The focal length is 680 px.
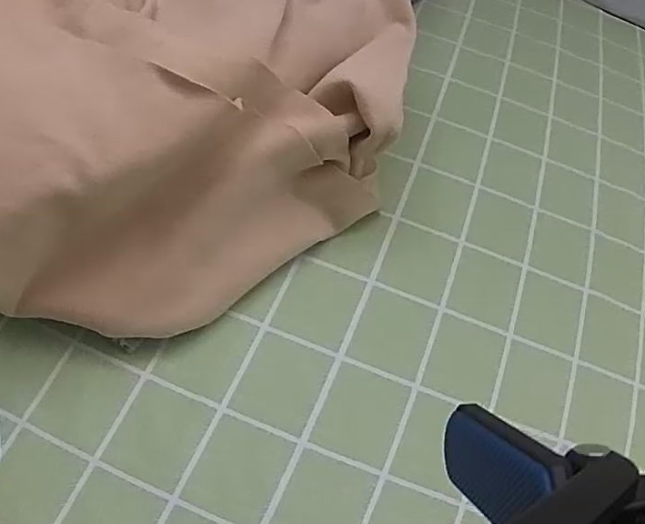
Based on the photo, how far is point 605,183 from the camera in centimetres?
41.3

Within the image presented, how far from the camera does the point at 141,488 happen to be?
0.266 m

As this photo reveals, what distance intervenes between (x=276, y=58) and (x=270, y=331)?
13.0cm

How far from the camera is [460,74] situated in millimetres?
460

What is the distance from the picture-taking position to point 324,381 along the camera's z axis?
0.307 metres

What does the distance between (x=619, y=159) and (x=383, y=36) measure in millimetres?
191

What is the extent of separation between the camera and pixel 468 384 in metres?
0.316

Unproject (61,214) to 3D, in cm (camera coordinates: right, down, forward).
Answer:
(-10.1, -1.8, 25.1)

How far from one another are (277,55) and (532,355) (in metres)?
0.194

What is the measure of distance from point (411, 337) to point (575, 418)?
92mm

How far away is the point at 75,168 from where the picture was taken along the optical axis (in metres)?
0.248

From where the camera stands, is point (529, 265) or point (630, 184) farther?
point (630, 184)

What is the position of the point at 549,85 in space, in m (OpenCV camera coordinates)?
(0.169, -0.126, 0.468)

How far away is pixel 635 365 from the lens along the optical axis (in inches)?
13.12

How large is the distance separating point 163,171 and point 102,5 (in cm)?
8.3

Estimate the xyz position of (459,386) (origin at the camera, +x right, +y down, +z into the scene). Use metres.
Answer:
(0.066, 0.058, 0.314)

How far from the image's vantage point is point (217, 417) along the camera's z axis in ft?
0.950

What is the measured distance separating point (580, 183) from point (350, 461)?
0.238 m

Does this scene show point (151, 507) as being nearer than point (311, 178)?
Yes

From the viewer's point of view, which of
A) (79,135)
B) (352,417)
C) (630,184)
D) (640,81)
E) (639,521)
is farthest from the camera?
(640,81)

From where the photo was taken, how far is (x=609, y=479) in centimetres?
8.8

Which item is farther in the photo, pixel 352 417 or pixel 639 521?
pixel 352 417

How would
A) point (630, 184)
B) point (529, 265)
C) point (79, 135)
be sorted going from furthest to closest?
point (630, 184) > point (529, 265) > point (79, 135)
